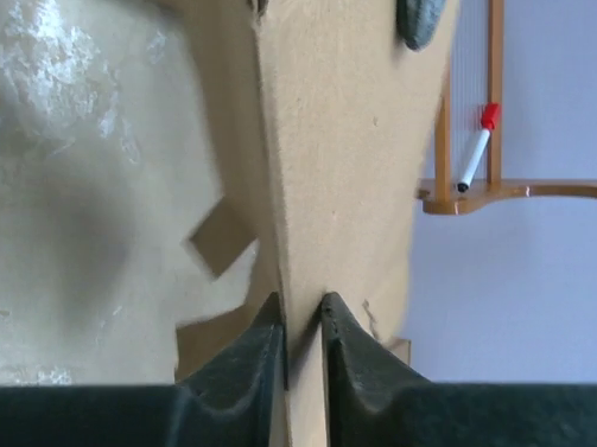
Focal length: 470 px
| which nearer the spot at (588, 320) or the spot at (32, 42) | the spot at (32, 42) |
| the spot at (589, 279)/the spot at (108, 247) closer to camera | the spot at (108, 247) |
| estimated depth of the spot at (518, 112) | 0.490 m |
